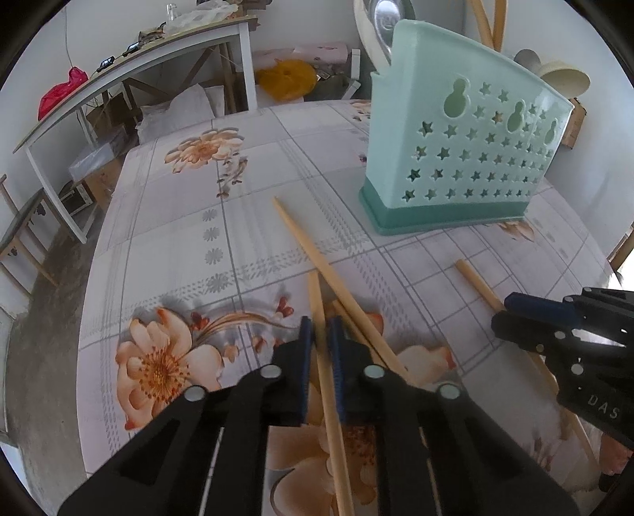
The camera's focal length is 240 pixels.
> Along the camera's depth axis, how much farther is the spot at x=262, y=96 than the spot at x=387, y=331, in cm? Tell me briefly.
Estimated 110.6 centimetres.
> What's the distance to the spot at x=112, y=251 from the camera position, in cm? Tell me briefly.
Somewhere near 17.0 centimetres.
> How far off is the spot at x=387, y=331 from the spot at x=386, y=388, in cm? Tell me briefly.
Somewhere around 6.2 centimetres.
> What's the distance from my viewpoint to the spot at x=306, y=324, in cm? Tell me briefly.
11.2 centimetres from the camera.
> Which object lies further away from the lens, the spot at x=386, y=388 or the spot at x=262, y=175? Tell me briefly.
The spot at x=262, y=175, I'd say.
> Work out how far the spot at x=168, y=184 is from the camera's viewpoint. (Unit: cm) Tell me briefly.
Estimated at 22.6 centimetres.
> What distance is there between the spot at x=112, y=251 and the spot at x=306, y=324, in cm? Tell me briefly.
It comes to 20.2 centimetres.
